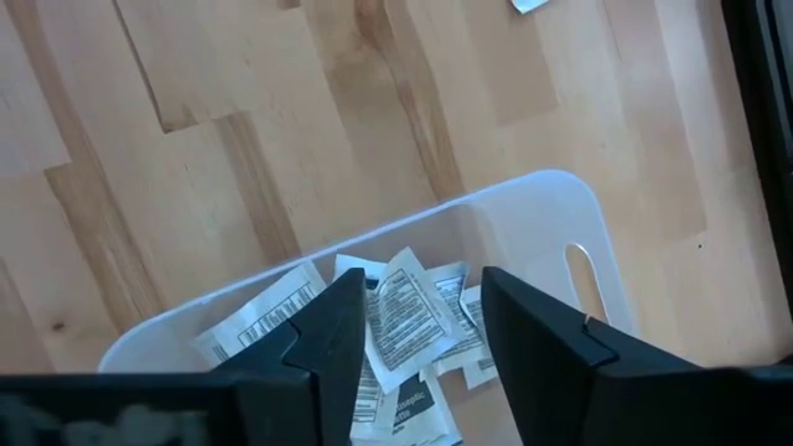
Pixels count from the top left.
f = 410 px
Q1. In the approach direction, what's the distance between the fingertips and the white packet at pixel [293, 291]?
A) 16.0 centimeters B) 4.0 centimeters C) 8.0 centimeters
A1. C

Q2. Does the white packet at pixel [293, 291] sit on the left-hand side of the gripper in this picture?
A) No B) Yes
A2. B

